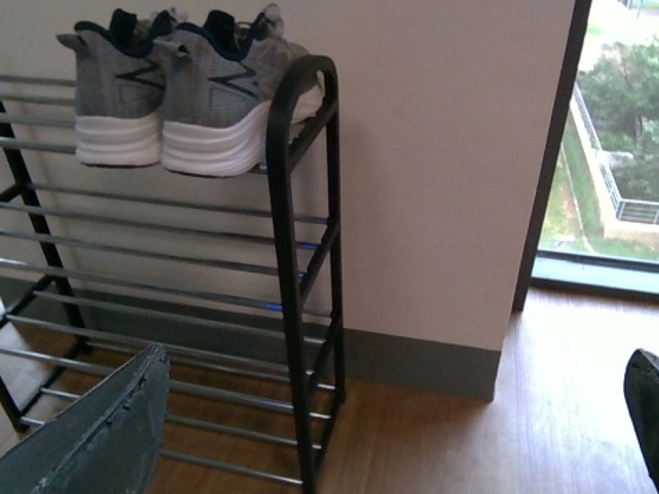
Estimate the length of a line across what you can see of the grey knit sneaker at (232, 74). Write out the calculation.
Actual size ≈ 13.1 cm
Endpoints: (230, 15), (236, 173)
Size in pixels = √((236 − 230)² + (173 − 15)²) = 158 px
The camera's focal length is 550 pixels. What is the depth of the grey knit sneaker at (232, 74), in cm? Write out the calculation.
Distance from the camera = focal length × actual size / size in pixels = 550 × 13.1 / 158 = 45.6 cm
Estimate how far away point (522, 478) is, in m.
0.801
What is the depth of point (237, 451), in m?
0.848
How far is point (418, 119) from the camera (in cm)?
62.8
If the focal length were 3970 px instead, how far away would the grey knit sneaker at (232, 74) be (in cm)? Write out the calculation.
Distance from the camera = focal length × actual size / size in pixels = 3970 × 13.1 / 158 = 329.2 cm
